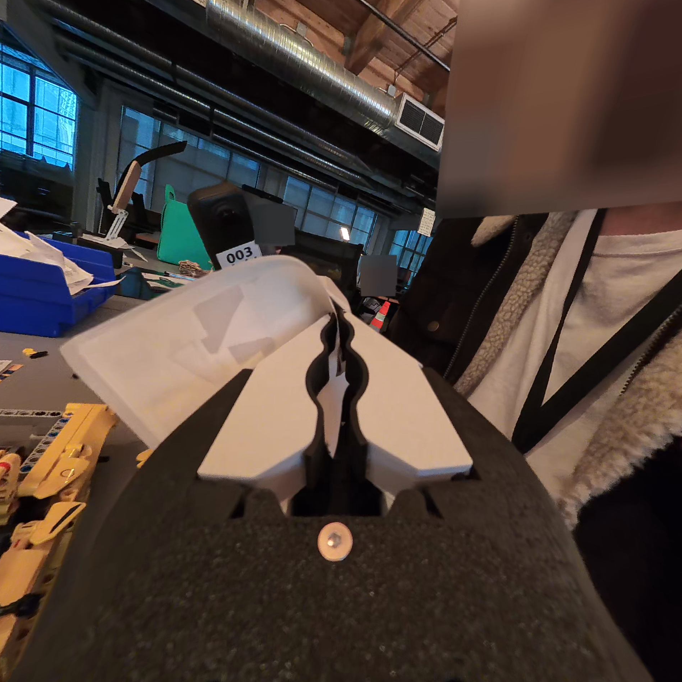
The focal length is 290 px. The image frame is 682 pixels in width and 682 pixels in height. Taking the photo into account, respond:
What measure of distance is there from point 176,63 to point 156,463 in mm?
6188

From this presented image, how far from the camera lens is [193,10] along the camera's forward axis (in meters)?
2.505

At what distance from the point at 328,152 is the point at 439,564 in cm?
591.9

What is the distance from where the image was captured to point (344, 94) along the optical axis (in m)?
3.157

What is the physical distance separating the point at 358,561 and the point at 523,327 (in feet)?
0.910

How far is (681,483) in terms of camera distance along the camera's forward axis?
0.148 metres

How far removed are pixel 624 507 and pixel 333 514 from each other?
0.598ft

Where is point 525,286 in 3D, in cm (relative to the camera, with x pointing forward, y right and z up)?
(26.0, 16.7, 4.9)

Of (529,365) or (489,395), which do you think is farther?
(489,395)

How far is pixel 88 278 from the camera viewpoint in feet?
1.667

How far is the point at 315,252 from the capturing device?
1391 millimetres

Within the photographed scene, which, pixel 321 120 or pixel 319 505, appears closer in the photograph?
pixel 319 505

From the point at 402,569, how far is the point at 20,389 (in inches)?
15.92

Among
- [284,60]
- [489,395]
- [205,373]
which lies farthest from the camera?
[284,60]

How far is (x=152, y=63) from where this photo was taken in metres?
4.132

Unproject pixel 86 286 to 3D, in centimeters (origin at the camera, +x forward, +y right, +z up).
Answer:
(49.3, -43.3, 9.3)

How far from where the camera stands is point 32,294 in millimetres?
366

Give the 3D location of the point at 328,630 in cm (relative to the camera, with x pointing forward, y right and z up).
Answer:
(4.0, -0.2, -4.1)

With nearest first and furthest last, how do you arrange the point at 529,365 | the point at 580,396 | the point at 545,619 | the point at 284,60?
1. the point at 545,619
2. the point at 580,396
3. the point at 529,365
4. the point at 284,60

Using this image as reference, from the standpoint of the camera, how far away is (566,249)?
241 mm

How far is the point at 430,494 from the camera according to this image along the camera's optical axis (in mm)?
61

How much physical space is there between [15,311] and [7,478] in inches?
13.84

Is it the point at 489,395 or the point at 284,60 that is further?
the point at 284,60
